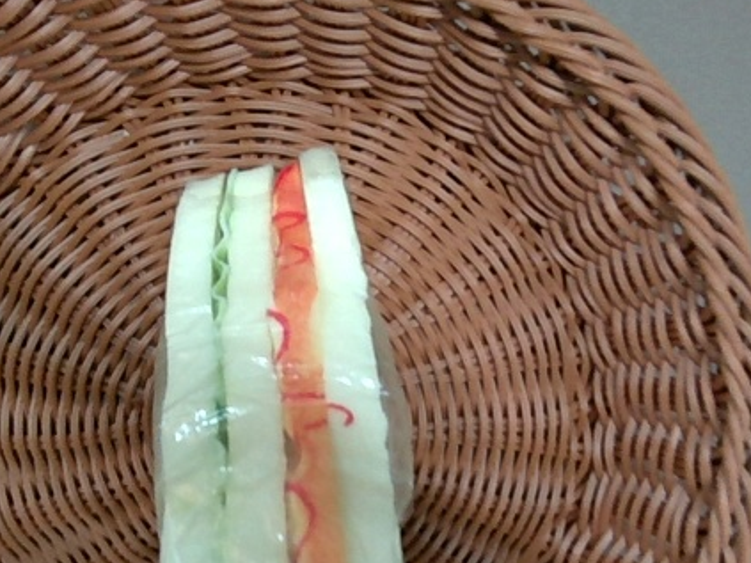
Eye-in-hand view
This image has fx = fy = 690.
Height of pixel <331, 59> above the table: 23 mm.
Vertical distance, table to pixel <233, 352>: 93 mm.
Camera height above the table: 240 mm.
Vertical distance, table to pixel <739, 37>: 0 mm.
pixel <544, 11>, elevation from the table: 59 mm.
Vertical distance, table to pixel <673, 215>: 56 mm.
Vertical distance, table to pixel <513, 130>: 30 mm.
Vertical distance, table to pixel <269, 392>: 99 mm.
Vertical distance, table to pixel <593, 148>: 45 mm.
